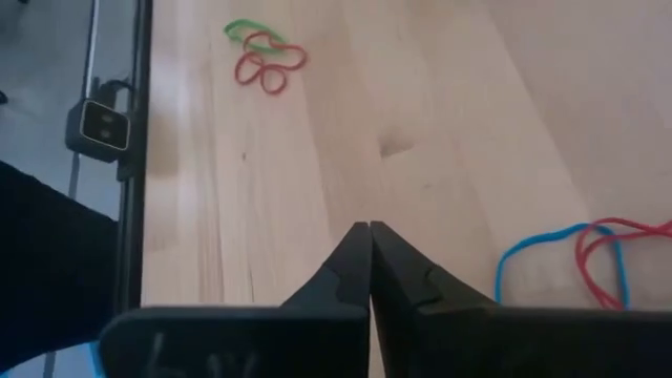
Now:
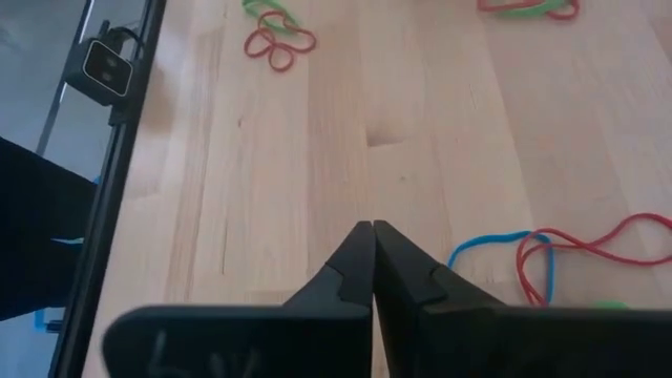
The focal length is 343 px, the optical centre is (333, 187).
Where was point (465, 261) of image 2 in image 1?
[515, 266]
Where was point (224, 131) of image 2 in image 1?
[230, 167]
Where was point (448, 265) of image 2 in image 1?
[497, 276]
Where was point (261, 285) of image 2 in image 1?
hidden
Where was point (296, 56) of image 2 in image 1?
[288, 74]
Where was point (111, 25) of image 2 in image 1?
[102, 81]
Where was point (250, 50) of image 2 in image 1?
[241, 78]
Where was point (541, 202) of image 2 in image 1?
[591, 186]
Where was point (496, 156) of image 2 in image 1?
[527, 144]
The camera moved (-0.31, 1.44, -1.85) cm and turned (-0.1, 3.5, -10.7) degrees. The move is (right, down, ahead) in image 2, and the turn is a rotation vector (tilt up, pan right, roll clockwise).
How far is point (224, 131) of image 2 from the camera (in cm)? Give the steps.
Same point in image 1: (230, 167)
Lens distortion: small
With the camera's turn undone = (230, 167) rotated by (0.1, -3.5, 10.7) degrees = (213, 145)
Parallax in y = 145 - 131 = 14 px
Pixels from centre = 145 - 187 = -42 px
Depth = (focal length * move down - pixels from centre * move ahead) / parallax = (343 * 1.44 - (-42) * (-1.85)) / 14 = (493.92 - 77.7) / 14 = 416.22 / 14 = 29.7 cm
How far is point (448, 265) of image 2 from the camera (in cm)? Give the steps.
Same point in image 1: (497, 276)
Lens distortion: small
With the camera's turn undone = (497, 276) rotated by (0.1, -3.5, 10.7) degrees = (453, 299)
Parallax in y = 299 - 265 = 34 px
Pixels from centre = 299 - 187 = 112 px
Depth = (focal length * move down - pixels from centre * move ahead) / parallax = (343 * 1.44 - 112 * (-1.85)) / 34 = (493.92 - (-207.2)) / 34 = 701.12 / 34 = 20.6 cm
